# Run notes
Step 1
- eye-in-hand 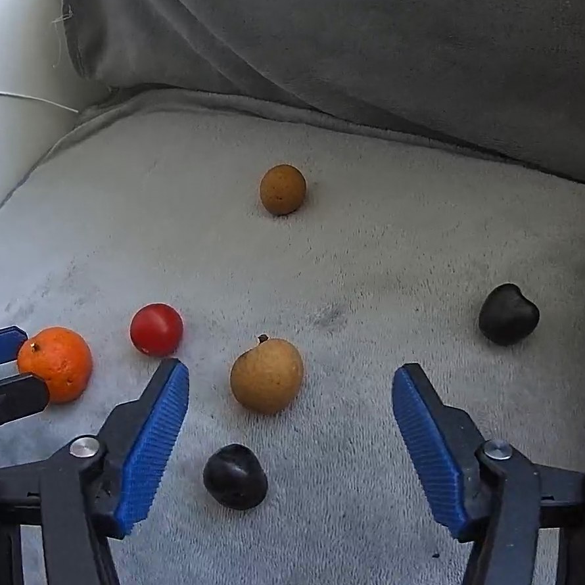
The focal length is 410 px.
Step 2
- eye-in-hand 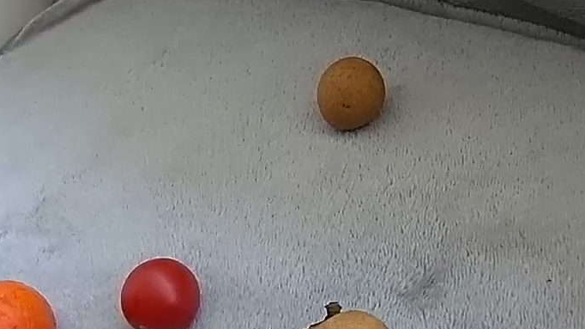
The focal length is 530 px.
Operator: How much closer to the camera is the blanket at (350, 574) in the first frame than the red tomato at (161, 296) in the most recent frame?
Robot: 4.4 cm
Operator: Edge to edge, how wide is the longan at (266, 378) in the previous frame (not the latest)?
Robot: 3.0 cm
